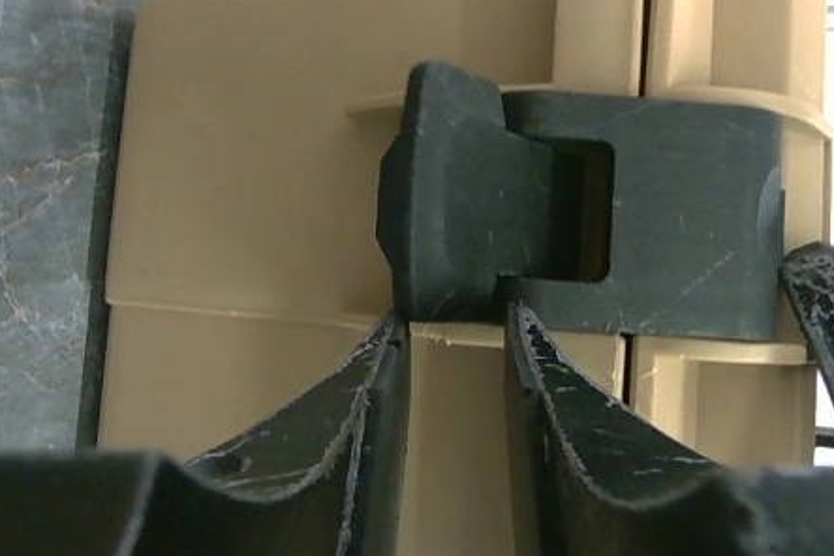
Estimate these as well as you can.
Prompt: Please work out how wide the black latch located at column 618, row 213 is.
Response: Approx. 49 mm

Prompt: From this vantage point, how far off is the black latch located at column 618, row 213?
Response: Approx. 152 mm

